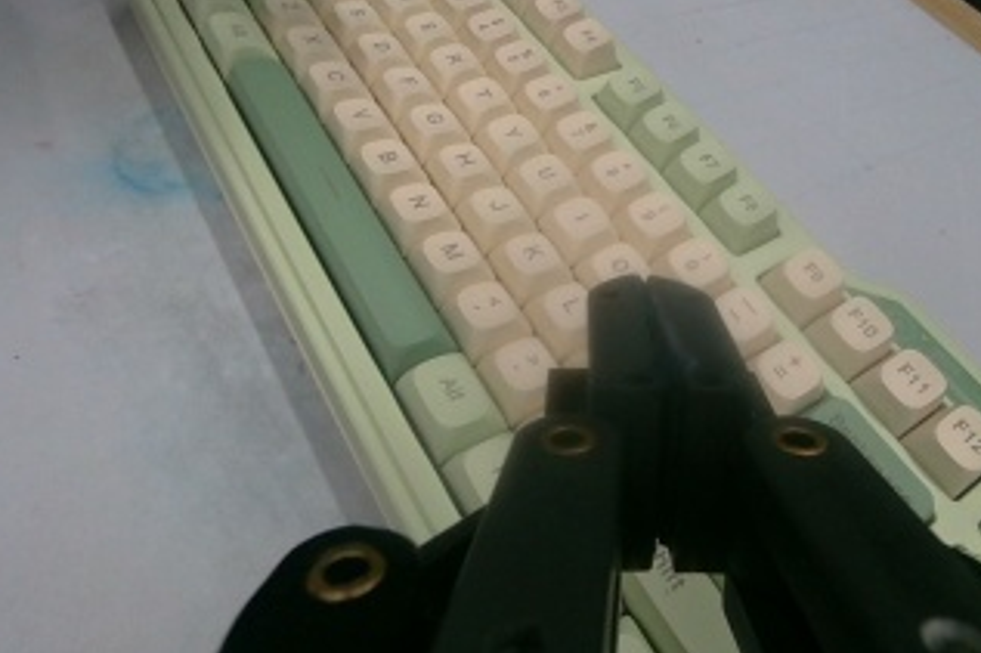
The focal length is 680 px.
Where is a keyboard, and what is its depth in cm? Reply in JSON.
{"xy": [465, 168], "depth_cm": 19.1}
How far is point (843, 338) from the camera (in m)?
0.176
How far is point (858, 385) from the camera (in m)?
0.174
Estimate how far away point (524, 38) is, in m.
0.239
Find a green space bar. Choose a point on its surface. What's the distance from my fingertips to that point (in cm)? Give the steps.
Where the fingertips would meet: pixel (643, 354), depth: about 11.2 cm
Green space bar: pixel (400, 326), depth: about 16.0 cm
Ahead = object depth - fingertip depth = 16.0 - 11.2 = 4.8 cm
Right of the fingertips: about -5.4 cm
Down from the fingertips: about -0.4 cm
Straight-line distance = sqrt(ahead^2 + right^2 + down^2) = sqrt(4.8^2 + (-5.4)^2 + (-0.4)^2) = 7.2 cm
